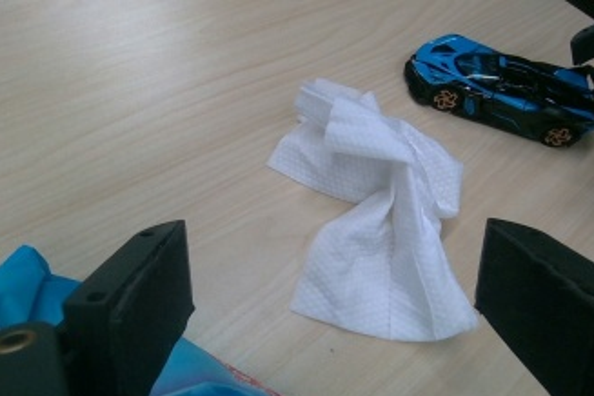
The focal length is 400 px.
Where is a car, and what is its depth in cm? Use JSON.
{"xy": [545, 102], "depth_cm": 28.5}
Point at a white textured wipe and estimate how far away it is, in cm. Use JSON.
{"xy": [376, 287], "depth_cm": 21.9}
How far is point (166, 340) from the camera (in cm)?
8.5
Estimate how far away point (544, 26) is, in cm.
39.6
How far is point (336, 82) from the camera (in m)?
0.298
